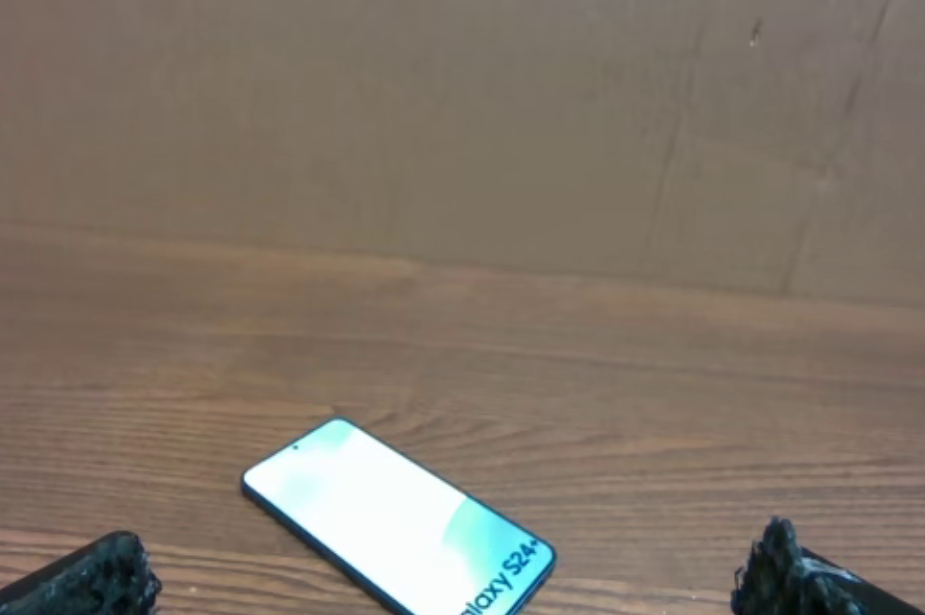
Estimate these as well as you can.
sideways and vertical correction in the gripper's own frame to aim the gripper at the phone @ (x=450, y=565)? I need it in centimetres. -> 0.4 cm left, then 14.7 cm down
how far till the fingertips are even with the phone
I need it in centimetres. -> 14.5 cm
